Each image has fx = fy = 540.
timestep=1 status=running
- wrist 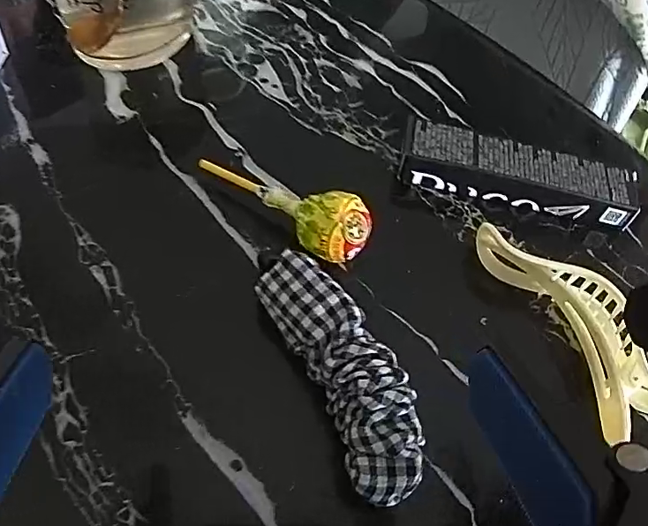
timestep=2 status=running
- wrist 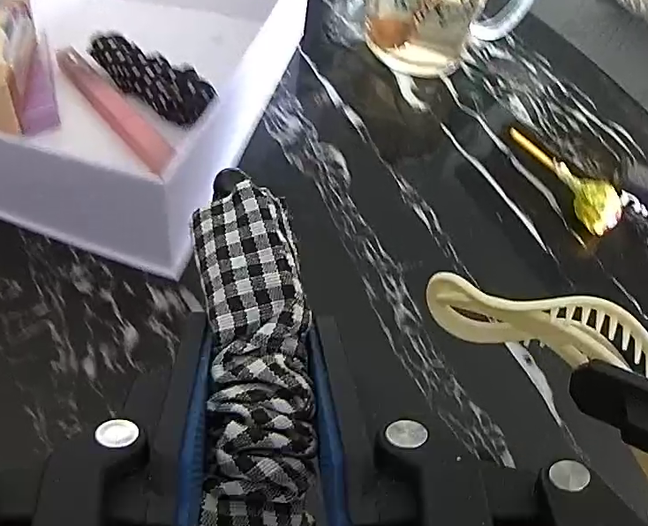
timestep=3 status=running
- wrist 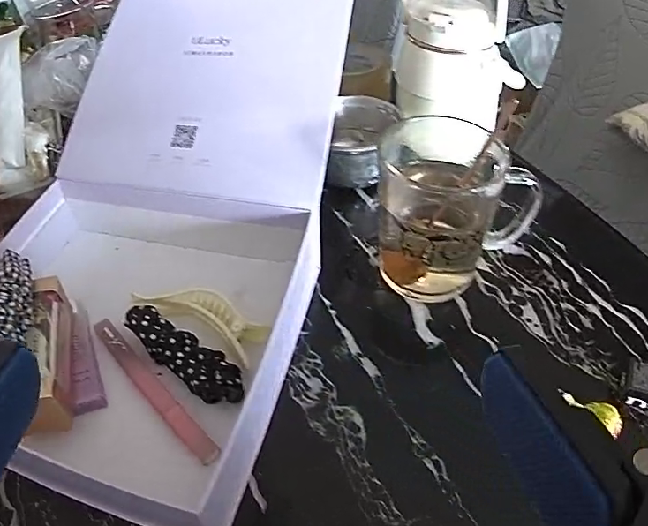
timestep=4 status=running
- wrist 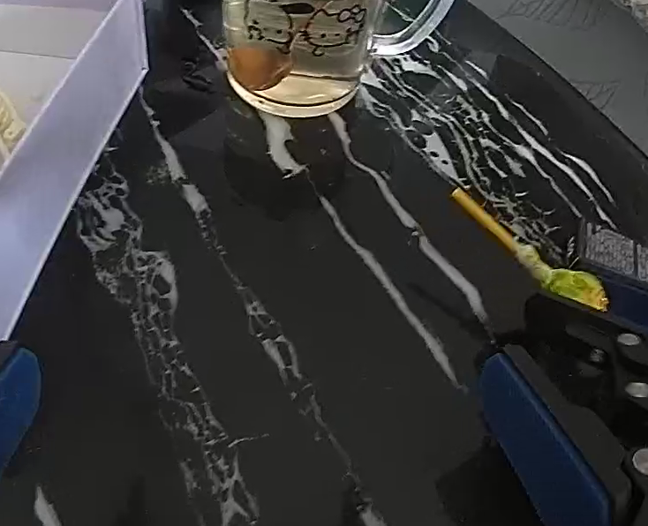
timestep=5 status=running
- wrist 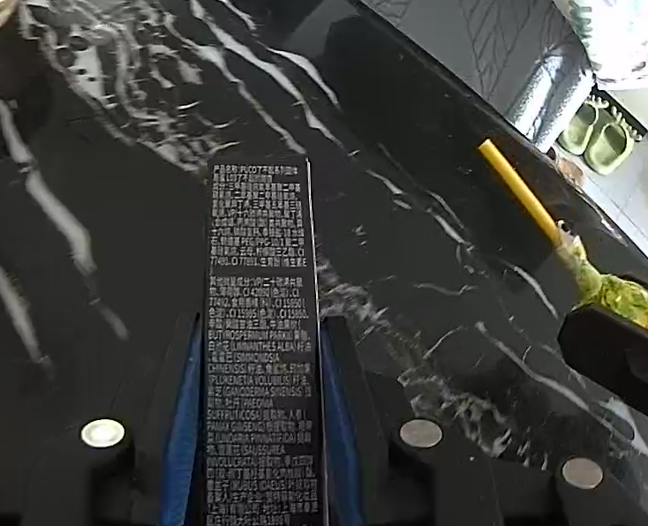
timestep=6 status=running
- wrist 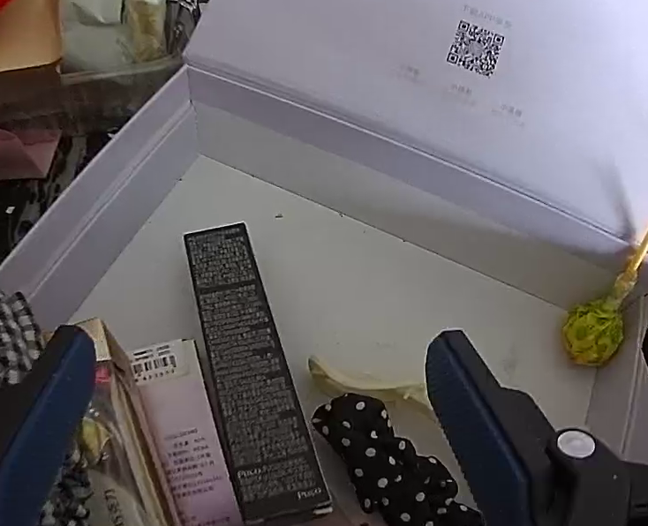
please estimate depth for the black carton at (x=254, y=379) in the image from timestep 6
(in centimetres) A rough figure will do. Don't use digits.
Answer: Seventeen centimetres.
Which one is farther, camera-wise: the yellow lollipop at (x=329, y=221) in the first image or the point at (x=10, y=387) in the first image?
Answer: The yellow lollipop at (x=329, y=221) in the first image.
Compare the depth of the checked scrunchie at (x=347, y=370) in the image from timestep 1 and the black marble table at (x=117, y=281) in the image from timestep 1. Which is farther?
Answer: The black marble table.
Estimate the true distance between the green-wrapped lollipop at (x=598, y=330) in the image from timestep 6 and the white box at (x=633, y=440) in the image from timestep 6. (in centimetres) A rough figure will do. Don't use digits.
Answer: Five centimetres.
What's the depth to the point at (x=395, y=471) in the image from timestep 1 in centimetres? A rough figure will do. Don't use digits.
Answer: Sixteen centimetres.
